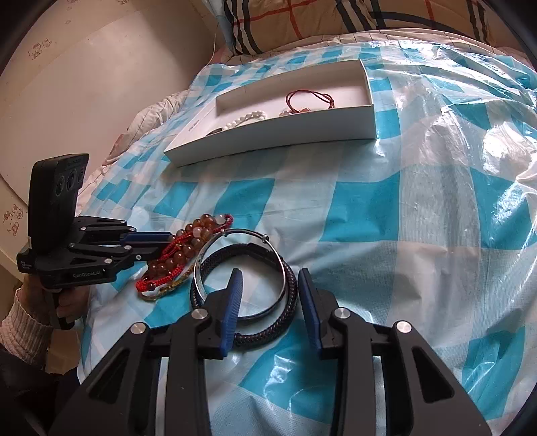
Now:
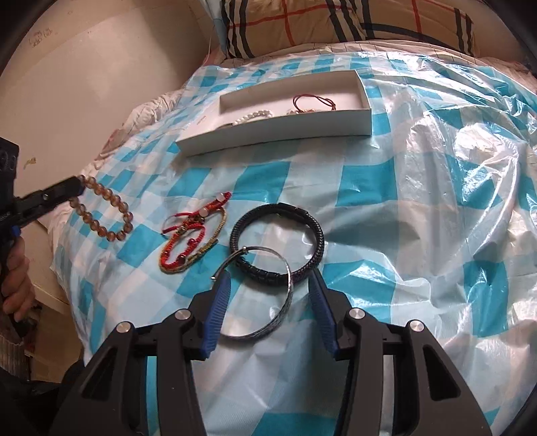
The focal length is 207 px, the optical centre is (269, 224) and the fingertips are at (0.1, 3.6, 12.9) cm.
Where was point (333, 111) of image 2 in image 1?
[329, 110]
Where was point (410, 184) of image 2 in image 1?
[419, 217]
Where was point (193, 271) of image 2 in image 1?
[161, 303]
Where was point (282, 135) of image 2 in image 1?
[273, 141]
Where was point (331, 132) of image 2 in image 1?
[327, 136]
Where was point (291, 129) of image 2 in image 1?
[283, 133]
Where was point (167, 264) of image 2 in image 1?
[143, 292]
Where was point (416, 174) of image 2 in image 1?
[429, 200]
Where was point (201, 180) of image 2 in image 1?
[186, 198]
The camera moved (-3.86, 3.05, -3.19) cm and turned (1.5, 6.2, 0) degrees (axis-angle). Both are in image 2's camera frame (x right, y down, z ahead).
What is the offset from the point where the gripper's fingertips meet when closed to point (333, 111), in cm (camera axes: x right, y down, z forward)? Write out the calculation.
Same point in image 1: (329, 110)
Lens distortion: too large to triangulate
Depth by eye: about 19.6 cm
Right of the camera: about 7.0 cm
Down from the camera: about -12.5 cm
Offset = (right, down, depth) - fingertips = (7.0, -12.5, 19.6) - (0.1, 3.6, 12.9) = (6.9, -16.1, 6.7) cm
Would the fingertips close on that exact spot? no
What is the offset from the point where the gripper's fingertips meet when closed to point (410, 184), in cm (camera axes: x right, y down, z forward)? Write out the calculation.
Same point in image 1: (419, 217)
Lens distortion: too large to triangulate
Depth by eye: about 14.0 cm
Right of the camera: about 11.7 cm
Down from the camera: about -3.3 cm
Offset = (right, down, depth) - fingertips = (11.7, -3.3, 14.0) - (0.1, 3.6, 12.9) = (11.6, -6.9, 1.1) cm
Would the fingertips close on that exact spot? no
